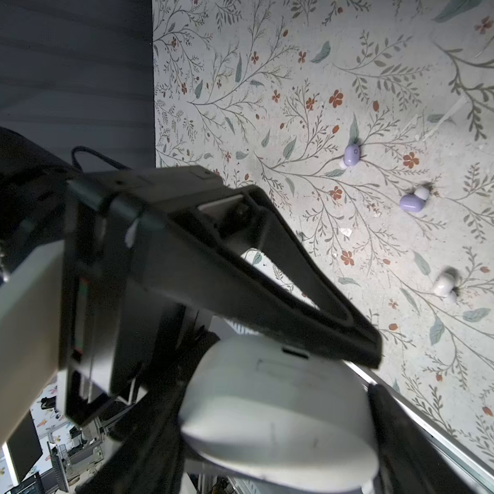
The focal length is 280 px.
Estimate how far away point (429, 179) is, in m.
0.256
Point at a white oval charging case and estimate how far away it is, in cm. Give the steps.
Position in the image: (284, 410)
Opposite edges: (188, 385), (376, 445)
Size in the image = sqrt((376 - 188)^2 + (445 - 385)^2) = 197 px
Actual size: about 5.3 cm
Depth = focal length * actual size / size in the image = 280 * 5.3 / 197 = 7.5 cm
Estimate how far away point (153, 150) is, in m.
0.689
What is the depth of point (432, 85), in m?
0.240
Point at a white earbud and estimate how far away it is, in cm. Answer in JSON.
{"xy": [444, 285], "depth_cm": 25.2}
